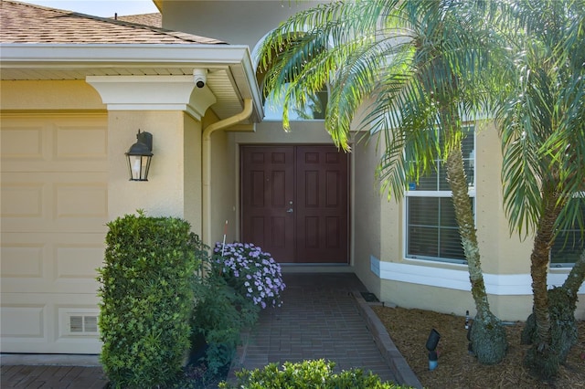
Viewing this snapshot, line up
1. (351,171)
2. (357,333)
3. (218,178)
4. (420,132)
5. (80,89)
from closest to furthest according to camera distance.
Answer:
(420,132), (80,89), (357,333), (218,178), (351,171)

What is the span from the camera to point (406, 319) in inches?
217

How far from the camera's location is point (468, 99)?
3578 mm

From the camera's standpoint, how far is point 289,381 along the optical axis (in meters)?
2.32

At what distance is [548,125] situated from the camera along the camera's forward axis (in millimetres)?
2902

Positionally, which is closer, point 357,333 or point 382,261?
point 357,333

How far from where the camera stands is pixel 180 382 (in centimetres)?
354

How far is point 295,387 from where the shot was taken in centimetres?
225

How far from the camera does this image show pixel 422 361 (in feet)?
13.9

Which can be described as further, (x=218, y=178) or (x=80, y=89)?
(x=218, y=178)

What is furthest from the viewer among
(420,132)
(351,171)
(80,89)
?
(351,171)

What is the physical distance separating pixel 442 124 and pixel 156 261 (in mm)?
2630

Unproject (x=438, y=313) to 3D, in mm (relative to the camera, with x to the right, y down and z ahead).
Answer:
(2053, 1679, 5730)

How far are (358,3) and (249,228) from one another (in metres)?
5.91

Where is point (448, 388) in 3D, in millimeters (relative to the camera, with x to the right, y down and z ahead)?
(1416, 1764, 3697)

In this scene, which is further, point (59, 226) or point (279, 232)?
point (279, 232)

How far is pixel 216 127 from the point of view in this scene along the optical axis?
5.10 metres

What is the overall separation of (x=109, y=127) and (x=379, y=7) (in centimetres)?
265

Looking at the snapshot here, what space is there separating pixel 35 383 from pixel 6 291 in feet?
3.52

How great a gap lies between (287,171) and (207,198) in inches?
145

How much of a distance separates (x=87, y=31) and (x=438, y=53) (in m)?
3.19

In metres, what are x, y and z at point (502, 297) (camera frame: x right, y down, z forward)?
(2.78, 1.36, 5.40)

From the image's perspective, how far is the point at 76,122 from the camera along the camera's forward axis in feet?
13.7
